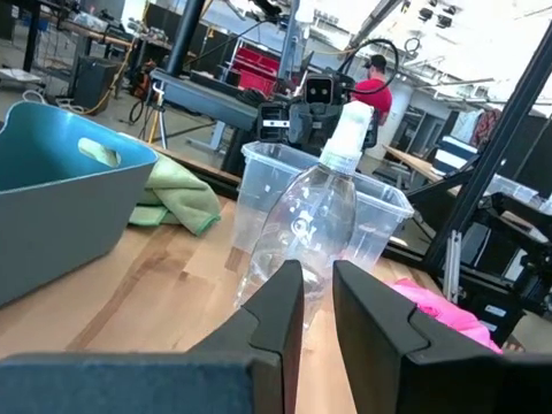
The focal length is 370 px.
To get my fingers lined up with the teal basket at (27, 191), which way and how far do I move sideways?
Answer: 183 millimeters left
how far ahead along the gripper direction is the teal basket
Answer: ~139 millimeters
